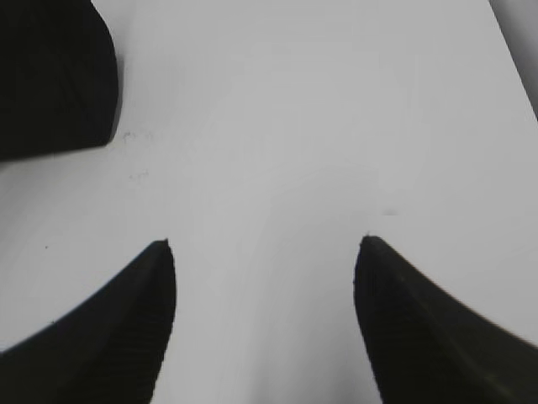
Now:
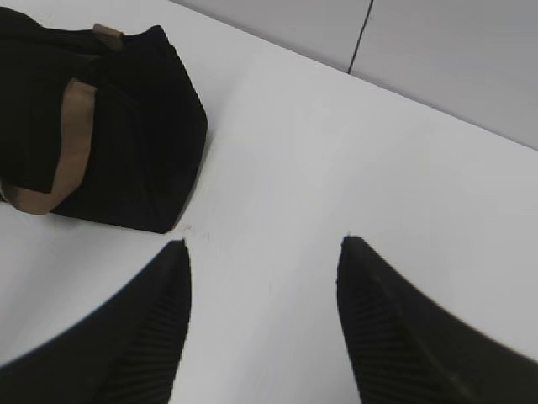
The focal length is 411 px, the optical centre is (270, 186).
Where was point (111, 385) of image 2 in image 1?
on the gripper
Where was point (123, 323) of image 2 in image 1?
on the gripper
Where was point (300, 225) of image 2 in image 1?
[241, 98]
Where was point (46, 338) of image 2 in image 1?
[5, 275]
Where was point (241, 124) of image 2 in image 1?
[151, 39]
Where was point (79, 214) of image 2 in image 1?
[3, 148]
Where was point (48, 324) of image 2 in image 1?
[3, 262]
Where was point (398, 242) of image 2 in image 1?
[337, 84]
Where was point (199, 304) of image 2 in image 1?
[165, 190]
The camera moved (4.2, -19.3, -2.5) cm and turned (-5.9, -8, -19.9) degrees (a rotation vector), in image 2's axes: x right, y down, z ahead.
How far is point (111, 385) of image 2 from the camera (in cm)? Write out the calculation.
Match in image 1: it moves with the camera, so can't triangulate
Estimated depth ~ 6.0 cm
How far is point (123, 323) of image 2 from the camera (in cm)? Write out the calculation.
Match in image 1: it moves with the camera, so can't triangulate
Estimated depth ~ 7.7 cm
